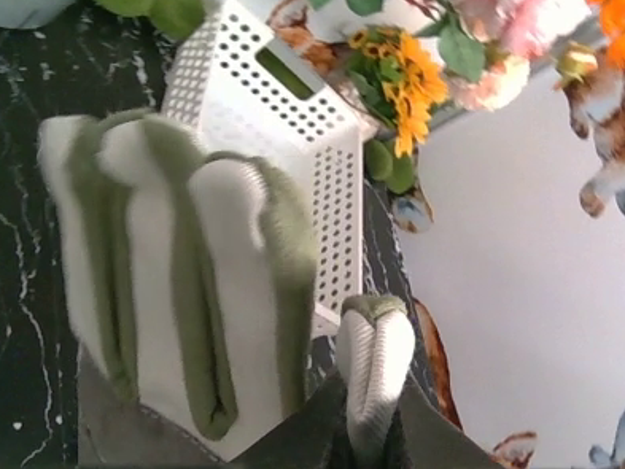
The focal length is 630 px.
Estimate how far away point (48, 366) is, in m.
0.410
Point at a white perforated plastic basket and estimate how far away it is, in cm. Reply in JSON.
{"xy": [247, 129], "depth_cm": 67.2}
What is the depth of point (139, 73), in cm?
57.7
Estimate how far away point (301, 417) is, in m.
0.102
